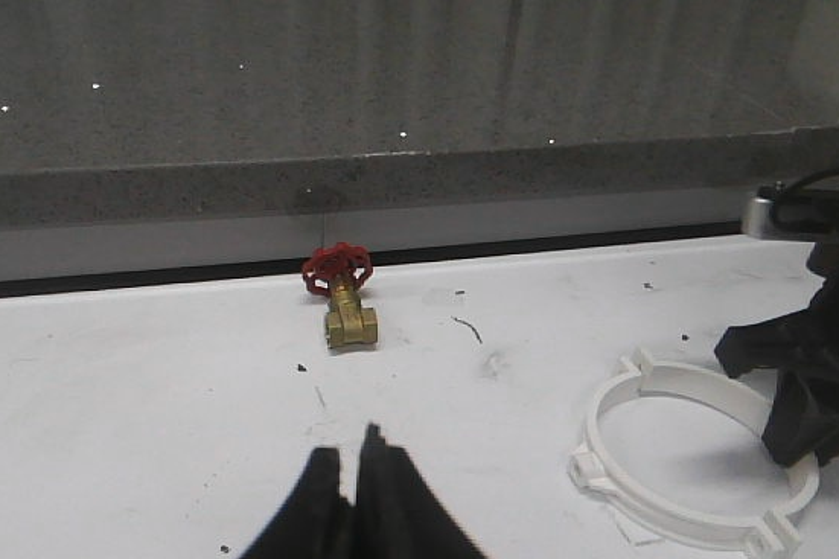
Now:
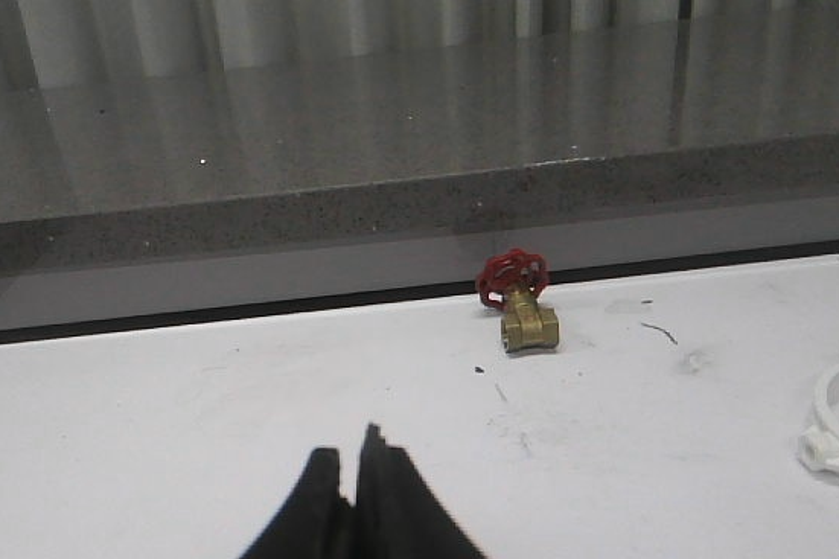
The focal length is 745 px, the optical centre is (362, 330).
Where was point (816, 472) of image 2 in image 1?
[582, 488]
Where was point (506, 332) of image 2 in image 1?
[329, 330]
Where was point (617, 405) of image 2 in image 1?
[424, 412]
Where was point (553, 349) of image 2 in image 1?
[372, 346]
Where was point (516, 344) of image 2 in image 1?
[338, 342]
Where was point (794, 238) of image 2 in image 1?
[593, 229]
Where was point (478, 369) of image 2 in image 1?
[301, 367]
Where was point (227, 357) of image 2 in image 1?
[38, 344]
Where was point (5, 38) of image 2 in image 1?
out of view
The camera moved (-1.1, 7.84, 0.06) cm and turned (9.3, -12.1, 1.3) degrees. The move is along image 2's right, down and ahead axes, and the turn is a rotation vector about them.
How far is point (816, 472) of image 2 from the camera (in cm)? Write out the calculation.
Same point in image 1: (582, 488)
Lens distortion: small
Corrected for the turn = (582, 488) rotated by (-9.3, 12.1, -1.3) degrees = (791, 635)
Parallax in y = 635 − 472 = 163 px
Pixels from centre = 635 − 330 = 305 px
Depth = (focal length × move down − pixels from centre × move ahead) ÷ parallax = (745 × 7.84 − 305 × 0.06) ÷ 163 = (5840.8 − 18.3) ÷ 163 = 5822.5 ÷ 163 = 35.7 cm
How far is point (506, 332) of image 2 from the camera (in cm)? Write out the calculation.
Same point in image 1: (329, 330)
Lens distortion: small
Corrected for the turn = (329, 330) rotated by (-9.3, 12.1, -1.3) degrees = (490, 452)
Parallax in y = 452 − 332 = 120 px
Pixels from centre = 452 − 330 = 122 px
Depth = (focal length × move down − pixels from centre × move ahead) ÷ parallax = (745 × 7.84 − 122 × 0.06) ÷ 120 = (5840.8 − 7.32) ÷ 120 = 5833.48 ÷ 120 = 48.6 cm
